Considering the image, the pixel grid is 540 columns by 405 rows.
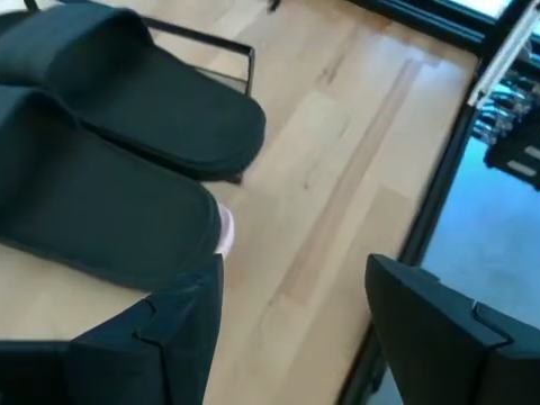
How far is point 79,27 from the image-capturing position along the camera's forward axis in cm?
24.0

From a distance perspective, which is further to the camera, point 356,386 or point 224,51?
point 224,51

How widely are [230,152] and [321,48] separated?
0.379 meters

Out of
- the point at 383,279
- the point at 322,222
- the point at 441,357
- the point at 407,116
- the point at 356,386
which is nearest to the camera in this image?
the point at 441,357

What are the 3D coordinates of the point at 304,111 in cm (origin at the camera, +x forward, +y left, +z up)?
(49.2, -4.5, 12.1)

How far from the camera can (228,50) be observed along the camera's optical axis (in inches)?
20.67

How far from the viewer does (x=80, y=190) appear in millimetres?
221

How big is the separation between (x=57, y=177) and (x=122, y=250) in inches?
2.65

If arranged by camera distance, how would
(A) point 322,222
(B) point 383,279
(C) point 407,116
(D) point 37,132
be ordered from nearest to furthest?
(B) point 383,279 < (D) point 37,132 < (A) point 322,222 < (C) point 407,116

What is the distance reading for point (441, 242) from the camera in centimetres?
136.4

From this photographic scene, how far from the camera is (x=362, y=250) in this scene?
41.2cm

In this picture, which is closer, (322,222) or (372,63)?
(322,222)

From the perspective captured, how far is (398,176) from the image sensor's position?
0.463 meters

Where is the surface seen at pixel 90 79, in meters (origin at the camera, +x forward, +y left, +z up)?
(0.247, 0.126, 0.086)

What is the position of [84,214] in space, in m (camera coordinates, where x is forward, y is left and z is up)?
(0.215, 0.113, -0.007)

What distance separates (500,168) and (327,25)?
42.4 centimetres

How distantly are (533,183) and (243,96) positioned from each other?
66.0 cm

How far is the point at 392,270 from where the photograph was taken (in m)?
0.091

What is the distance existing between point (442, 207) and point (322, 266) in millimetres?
171

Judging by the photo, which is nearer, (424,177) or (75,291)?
(75,291)

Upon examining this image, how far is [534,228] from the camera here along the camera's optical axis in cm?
142.8

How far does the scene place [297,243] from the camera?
406 millimetres

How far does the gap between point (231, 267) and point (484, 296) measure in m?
1.221
